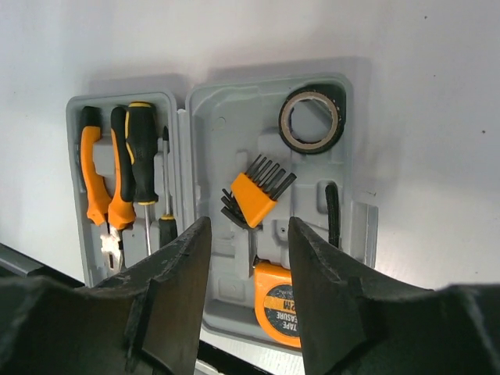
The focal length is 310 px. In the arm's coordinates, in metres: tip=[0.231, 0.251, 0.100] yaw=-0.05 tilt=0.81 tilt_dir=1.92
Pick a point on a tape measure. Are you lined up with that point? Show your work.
Tape measure: at (275, 304)
Spot straight below the gripper: (288, 194)
Gap right in the picture ≈ -0.005 m
Gap up in the picture ≈ -0.079 m
Picture right, in the arm's axes = (cos(yaw), sin(yaw)) = (cos(-0.05), sin(-0.05)) = (0.999, -0.050)
Picture up, in the arm's axes = (-sin(yaw), cos(yaw)) = (0.050, 0.999)
Move = gap right × picture right + gap up × picture up = -0.005 × (0.999, -0.050) + (-0.079) × (0.050, 0.999) = (-0.009, -0.079) m
New position = tip + move = (0.231, 0.251) + (-0.009, -0.079) = (0.222, 0.172) m
Length of the move = √((-0.009)² + (-0.079)²) = 0.080 m
Lined up (within 0.02 m)? 0.080 ≥ 0.02, so no
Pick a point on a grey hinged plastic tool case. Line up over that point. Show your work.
Grey hinged plastic tool case: at (226, 126)
Spot straight below the gripper: (288, 194)
Gap right in the picture ≈ -0.050 m
Gap up in the picture ≈ 0.049 m
Picture right, in the arm's axes = (cos(yaw), sin(yaw)) = (cos(-0.05), sin(-0.05)) = (0.999, -0.050)
Picture up, in the arm's axes = (-sin(yaw), cos(yaw)) = (0.050, 0.999)
Move = gap right × picture right + gap up × picture up = -0.050 × (0.999, -0.050) + 0.049 × (0.050, 0.999) = (-0.048, 0.051) m
New position = tip + move = (0.231, 0.251) + (-0.048, 0.051) = (0.183, 0.302) m
Length of the move = √((-0.048)² + 0.051²) = 0.070 m
Lined up before the move (within 0.02 m)? 0.070 ≥ 0.02, so no
